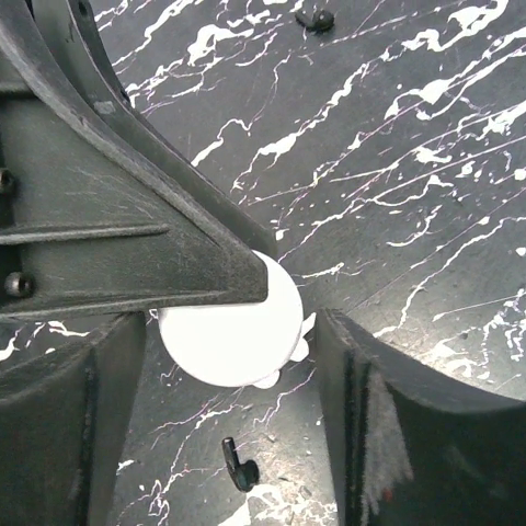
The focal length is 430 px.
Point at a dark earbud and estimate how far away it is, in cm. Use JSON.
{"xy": [240, 467], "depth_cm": 25.4}
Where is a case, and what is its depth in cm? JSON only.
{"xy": [219, 351], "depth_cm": 14.3}
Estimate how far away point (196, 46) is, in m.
0.36
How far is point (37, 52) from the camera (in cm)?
11.1
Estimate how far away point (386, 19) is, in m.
0.32
